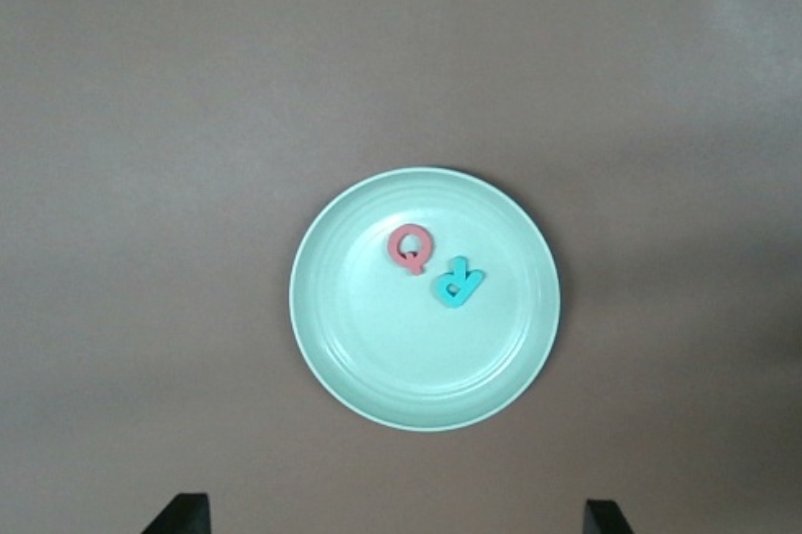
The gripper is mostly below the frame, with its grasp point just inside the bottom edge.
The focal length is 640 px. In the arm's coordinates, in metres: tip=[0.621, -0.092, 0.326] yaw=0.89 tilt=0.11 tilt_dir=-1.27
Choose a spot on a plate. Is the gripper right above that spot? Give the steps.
Plate: pixel (423, 296)
Spot straight below the gripper: (449, 298)
Gap right in the picture: about -0.019 m
Gap up in the picture: about 0.001 m
Picture right, in the arm's axes = (cos(yaw), sin(yaw)) = (cos(0.89), sin(0.89)) = (0.629, 0.777)
Picture up, in the arm's axes = (-sin(yaw), cos(yaw)) = (-0.777, 0.629)
Move = gap right * picture right + gap up * picture up = -0.019 * (0.629, 0.777) + 0.001 * (-0.777, 0.629) = (-0.013, -0.014) m
New position = tip + move = (0.621, -0.092) + (-0.013, -0.014) = (0.608, -0.106) m
Length of the move = sqrt((-0.013)^2 + (-0.014)^2) = 0.019 m
Lined up (within 0.02 m)? 0.019 < 0.02, so yes
